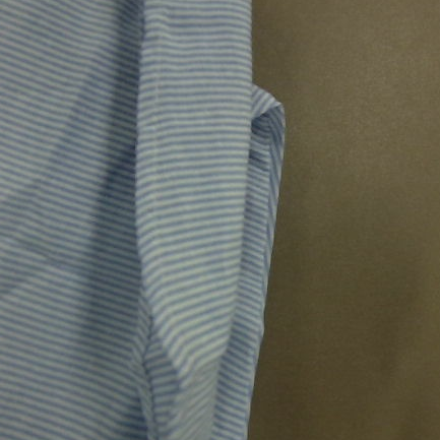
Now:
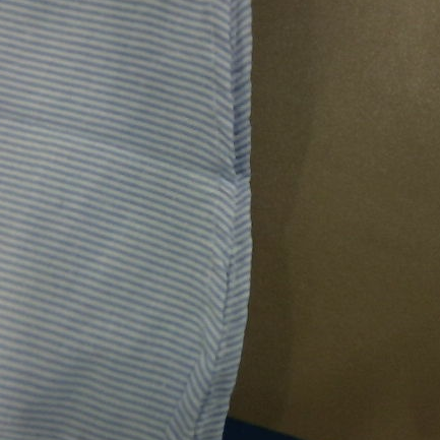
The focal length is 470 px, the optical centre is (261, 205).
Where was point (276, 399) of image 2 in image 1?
out of view
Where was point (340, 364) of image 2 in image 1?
out of view
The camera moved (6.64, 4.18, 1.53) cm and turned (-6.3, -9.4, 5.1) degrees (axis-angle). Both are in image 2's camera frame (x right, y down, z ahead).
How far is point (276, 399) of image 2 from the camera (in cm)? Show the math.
In image 1: out of view, so can't triangulate
Depth by eye ≈ 15.8 cm
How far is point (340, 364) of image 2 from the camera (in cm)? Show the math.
In image 1: out of view, so can't triangulate
Depth by eye ≈ 15.9 cm
